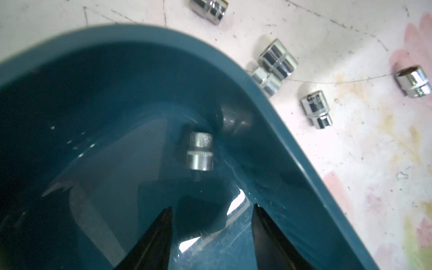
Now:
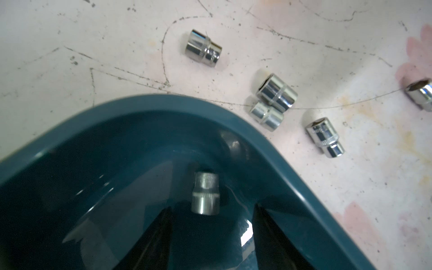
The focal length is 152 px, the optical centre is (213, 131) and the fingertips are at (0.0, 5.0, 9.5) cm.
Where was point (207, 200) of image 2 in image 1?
[201, 158]
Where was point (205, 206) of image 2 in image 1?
[199, 163]
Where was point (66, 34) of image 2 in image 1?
out of view
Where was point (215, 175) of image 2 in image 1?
[211, 135]
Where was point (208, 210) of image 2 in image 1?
[203, 167]
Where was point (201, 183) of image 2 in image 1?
[195, 142]
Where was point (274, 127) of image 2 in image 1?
[271, 94]
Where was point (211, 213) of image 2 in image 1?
[205, 169]
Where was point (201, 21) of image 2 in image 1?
out of view
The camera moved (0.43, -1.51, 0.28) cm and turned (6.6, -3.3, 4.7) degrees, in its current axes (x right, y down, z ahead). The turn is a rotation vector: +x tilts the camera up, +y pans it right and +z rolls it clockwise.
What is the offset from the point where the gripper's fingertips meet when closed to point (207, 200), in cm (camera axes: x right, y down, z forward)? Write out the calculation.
In image 1: (201, 158)
Lens distortion: small, but non-square pixels can throw off triangulation
Estimated depth ≈ 9.5 cm
Right of the camera ≈ -0.4 cm
Down from the camera ≈ 4.1 cm
From the fingertips = (right, down, depth) - fingertips = (-0.4, 4.1, 9.5) - (0.0, 5.0, 9.5) = (-0.4, -0.9, 0.0) cm
Would closing now pinch that exact spot? yes
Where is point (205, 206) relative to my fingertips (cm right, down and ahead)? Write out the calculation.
In image 1: (199, 163)
Lens distortion: small, but non-square pixels can throw off triangulation
Estimated depth ≈ 9.4 cm
Right of the camera ≈ -0.5 cm
Down from the camera ≈ 4.4 cm
From the fingertips = (right, down, depth) - fingertips = (-0.5, 4.4, 9.4) - (0.0, 5.0, 9.5) = (-0.5, -0.6, -0.1) cm
Would closing now pinch that exact spot? yes
